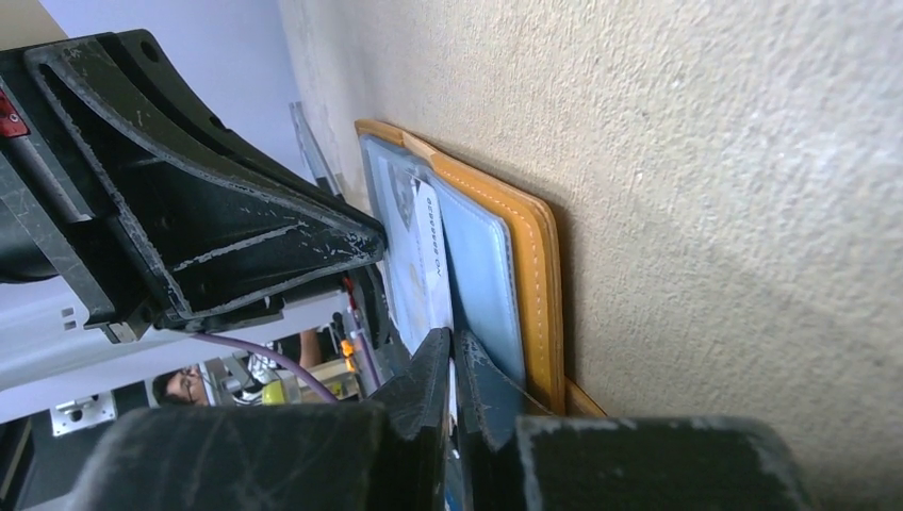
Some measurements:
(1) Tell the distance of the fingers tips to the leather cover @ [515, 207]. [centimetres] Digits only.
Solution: 7.1
